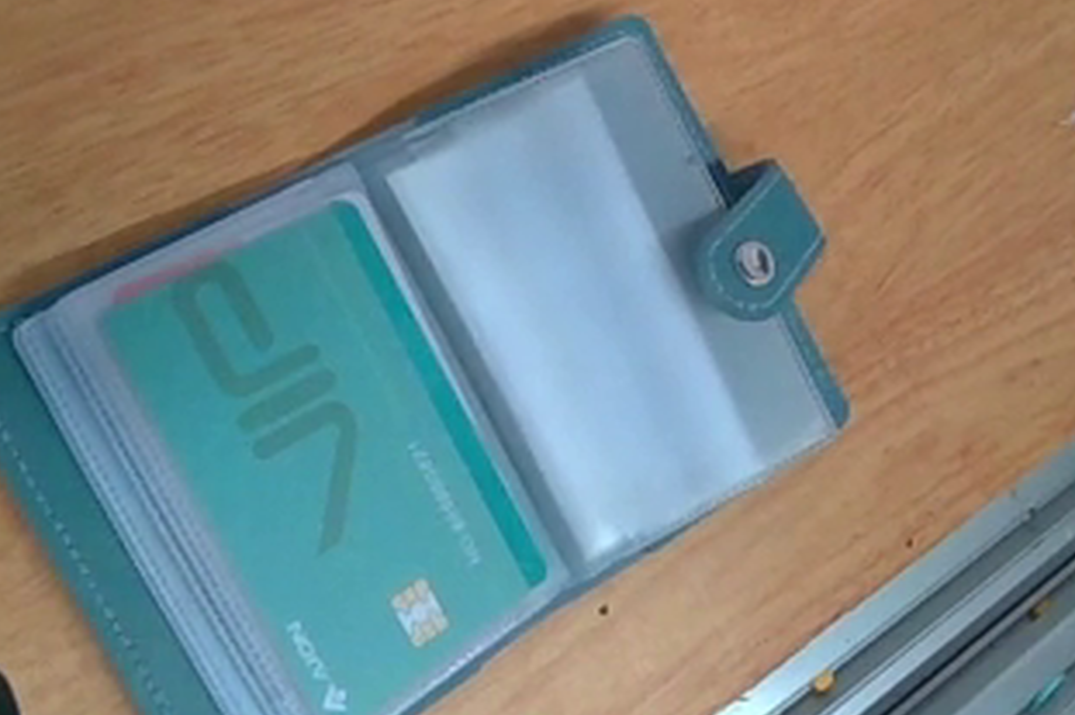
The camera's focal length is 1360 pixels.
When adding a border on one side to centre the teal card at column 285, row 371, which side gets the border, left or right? left
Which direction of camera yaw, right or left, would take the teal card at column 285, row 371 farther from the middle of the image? right
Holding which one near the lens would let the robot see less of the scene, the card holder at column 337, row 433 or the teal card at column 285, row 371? the card holder
